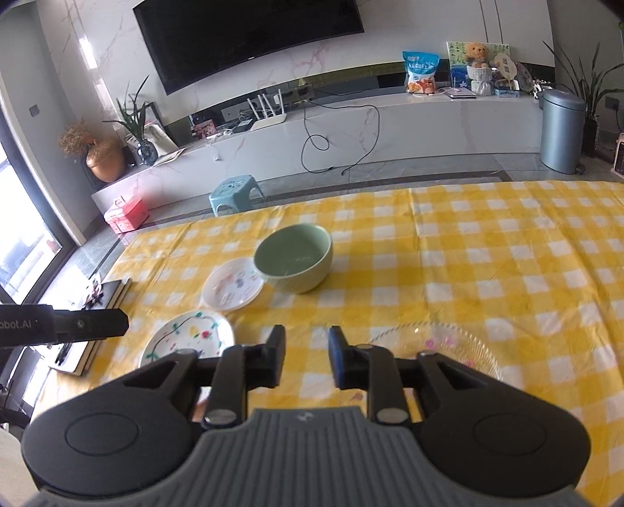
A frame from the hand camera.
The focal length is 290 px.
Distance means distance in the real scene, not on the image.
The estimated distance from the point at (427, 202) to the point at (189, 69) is 159.9cm.
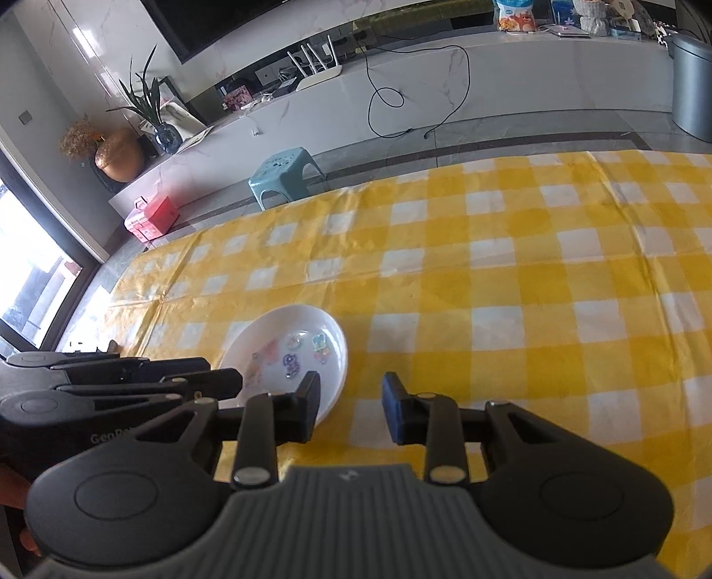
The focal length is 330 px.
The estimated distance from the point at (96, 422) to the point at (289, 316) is 14.8cm.
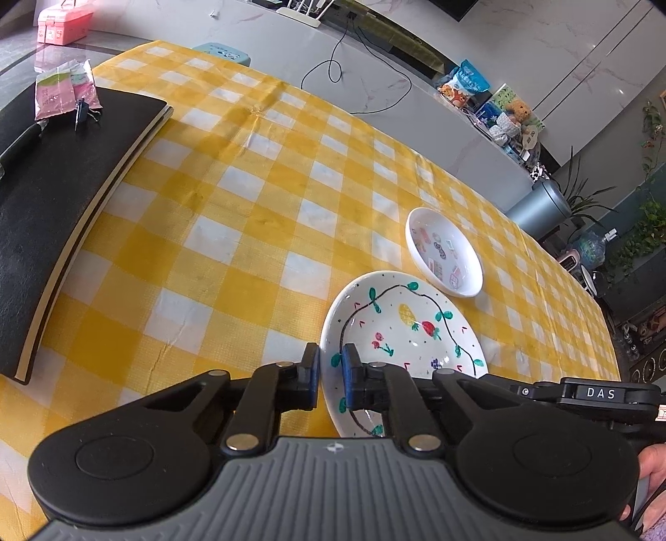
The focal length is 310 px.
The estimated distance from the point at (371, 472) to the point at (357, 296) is 14.3cm.
